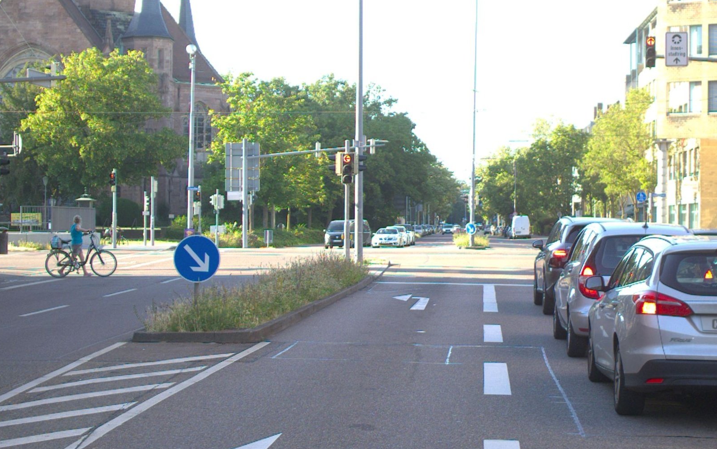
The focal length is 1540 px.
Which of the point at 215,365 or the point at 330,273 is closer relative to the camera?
the point at 215,365

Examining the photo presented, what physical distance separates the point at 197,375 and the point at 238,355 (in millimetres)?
2186

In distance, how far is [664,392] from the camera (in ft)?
38.6

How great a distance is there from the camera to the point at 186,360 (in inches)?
663

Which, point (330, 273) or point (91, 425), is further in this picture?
point (330, 273)

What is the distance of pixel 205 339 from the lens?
18897 millimetres

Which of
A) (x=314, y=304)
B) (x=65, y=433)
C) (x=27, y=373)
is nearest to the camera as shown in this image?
(x=65, y=433)

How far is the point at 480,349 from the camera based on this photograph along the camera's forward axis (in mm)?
19072

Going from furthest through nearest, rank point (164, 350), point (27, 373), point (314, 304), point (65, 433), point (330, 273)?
point (330, 273), point (314, 304), point (164, 350), point (27, 373), point (65, 433)

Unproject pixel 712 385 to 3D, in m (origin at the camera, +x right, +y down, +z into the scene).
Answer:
(2.68, 1.21, 11.64)

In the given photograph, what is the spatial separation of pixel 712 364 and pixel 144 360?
23.6 feet

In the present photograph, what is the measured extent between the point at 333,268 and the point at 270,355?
1324 cm

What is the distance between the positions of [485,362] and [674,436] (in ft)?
18.7

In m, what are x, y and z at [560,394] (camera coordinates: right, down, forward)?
(1.88, 1.57, 14.30)

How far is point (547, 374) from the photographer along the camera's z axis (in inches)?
637

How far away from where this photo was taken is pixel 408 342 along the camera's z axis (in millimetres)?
19905

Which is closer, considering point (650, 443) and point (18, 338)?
point (650, 443)

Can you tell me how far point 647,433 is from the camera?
11827mm

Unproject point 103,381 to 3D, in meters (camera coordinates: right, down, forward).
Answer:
(-2.45, 1.49, 14.78)

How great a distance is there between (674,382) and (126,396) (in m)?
4.72

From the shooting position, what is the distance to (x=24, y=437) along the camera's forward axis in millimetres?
10888

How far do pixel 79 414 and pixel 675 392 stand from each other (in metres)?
4.67

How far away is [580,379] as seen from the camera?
1573cm
